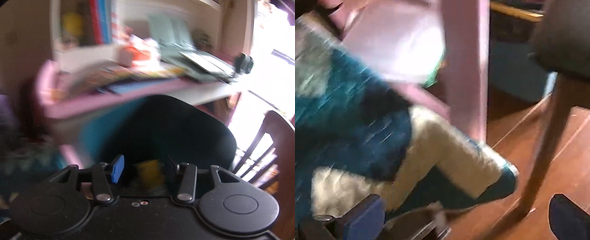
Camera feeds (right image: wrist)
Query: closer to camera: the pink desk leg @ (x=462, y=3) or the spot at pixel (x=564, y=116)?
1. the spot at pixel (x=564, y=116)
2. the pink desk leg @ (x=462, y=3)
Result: 2
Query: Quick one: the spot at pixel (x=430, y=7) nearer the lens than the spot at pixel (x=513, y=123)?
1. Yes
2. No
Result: 1
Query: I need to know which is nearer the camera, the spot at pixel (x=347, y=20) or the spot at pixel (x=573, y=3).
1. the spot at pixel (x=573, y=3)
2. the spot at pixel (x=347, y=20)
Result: 1
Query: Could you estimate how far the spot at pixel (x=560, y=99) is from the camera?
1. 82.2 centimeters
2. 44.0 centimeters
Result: 2
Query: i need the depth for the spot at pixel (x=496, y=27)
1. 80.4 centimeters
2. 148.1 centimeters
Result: 1
